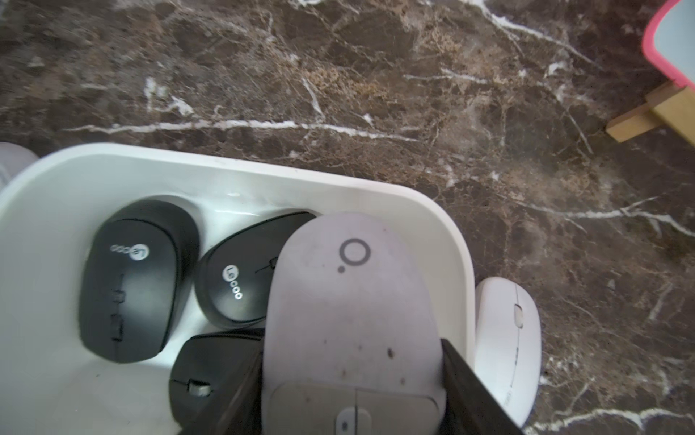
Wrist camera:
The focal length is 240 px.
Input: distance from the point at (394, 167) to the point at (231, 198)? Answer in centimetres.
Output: Approximately 13.5 cm.
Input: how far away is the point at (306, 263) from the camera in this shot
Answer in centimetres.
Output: Approximately 8.8 cm.
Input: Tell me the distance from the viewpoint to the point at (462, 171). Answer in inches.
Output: Approximately 8.6 in.
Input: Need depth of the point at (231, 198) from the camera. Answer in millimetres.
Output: Approximately 184 mm.
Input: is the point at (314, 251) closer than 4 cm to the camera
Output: No.
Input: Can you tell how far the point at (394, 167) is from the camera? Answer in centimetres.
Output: Approximately 21.2 cm.
